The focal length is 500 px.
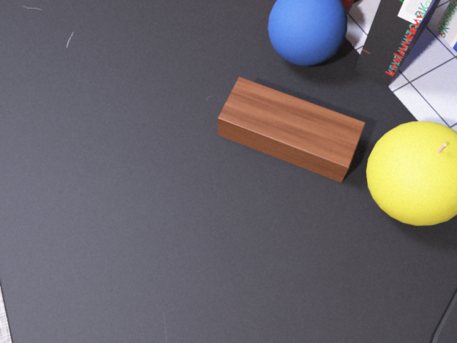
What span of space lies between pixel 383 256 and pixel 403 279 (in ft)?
0.070

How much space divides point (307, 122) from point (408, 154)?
0.277 ft

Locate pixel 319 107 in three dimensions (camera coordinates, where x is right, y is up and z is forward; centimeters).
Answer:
(7.2, 5.1, 39.8)

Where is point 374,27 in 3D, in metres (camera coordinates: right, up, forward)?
(0.114, 0.113, 0.392)

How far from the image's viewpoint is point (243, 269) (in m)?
0.374

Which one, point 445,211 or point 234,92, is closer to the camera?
point 445,211

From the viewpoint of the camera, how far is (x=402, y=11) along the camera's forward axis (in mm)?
364

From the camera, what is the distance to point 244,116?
1.295 feet

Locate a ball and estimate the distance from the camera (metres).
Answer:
(307,30), 0.396 metres

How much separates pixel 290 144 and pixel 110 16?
0.730 feet

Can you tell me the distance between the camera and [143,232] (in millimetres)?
386

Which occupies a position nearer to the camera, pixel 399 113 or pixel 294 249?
pixel 294 249

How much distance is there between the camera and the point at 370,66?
43.1cm

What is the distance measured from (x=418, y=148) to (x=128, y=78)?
25.0 centimetres

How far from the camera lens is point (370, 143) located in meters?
0.417

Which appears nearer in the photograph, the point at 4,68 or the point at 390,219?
the point at 390,219

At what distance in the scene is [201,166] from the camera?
0.410 meters

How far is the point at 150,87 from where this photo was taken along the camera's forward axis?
1.447 ft
